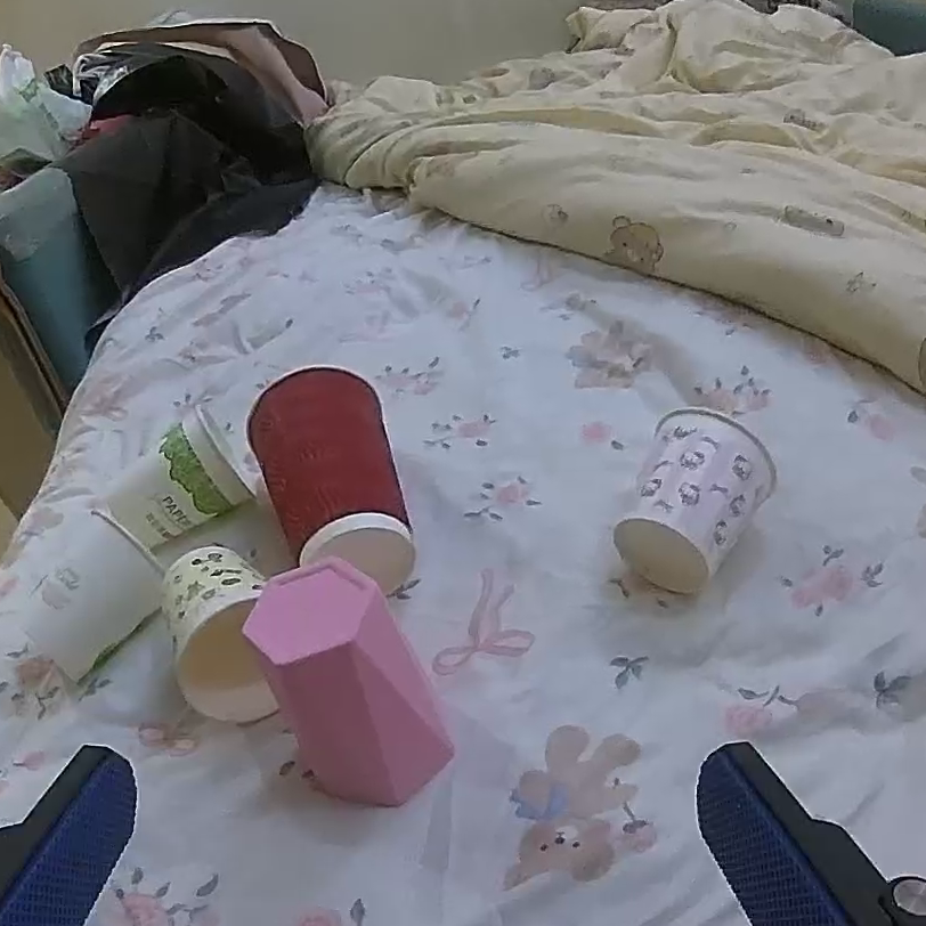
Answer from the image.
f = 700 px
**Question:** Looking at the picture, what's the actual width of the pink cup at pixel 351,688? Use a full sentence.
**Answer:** Side to side, the width of the pink cup at pixel 351,688 is about 2.1 inches.

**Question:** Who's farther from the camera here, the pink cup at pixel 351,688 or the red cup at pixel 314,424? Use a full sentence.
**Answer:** Checking the pink cup at pixel 351,688 against the red cup at pixel 314,424, the farther from the camera turns out to be the red cup.

